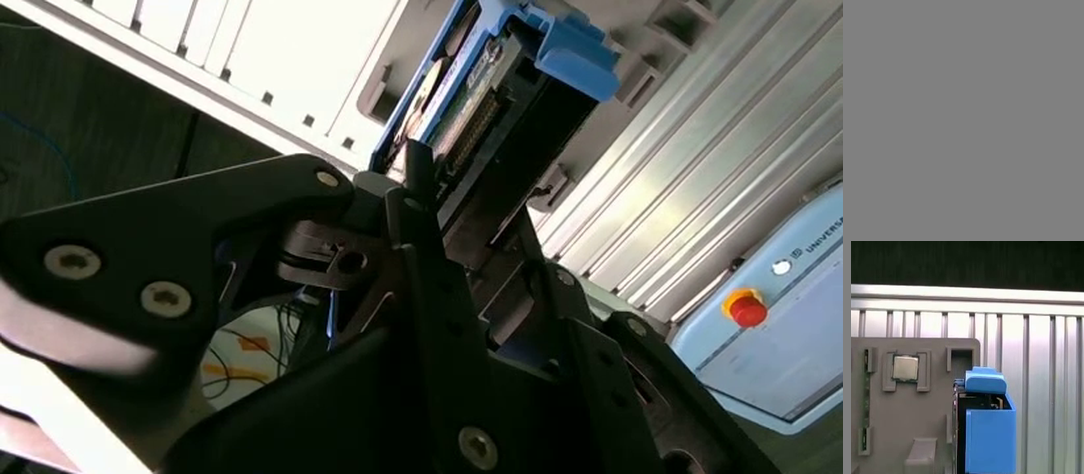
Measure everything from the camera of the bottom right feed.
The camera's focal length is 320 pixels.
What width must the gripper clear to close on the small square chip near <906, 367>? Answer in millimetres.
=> Approximately 33 mm
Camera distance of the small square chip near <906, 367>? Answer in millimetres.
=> Approximately 441 mm
